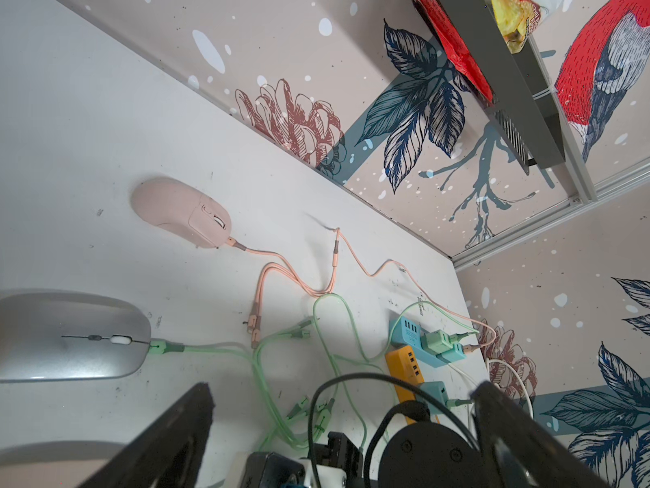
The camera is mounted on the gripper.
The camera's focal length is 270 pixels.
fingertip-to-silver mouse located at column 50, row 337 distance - 10.1 inches
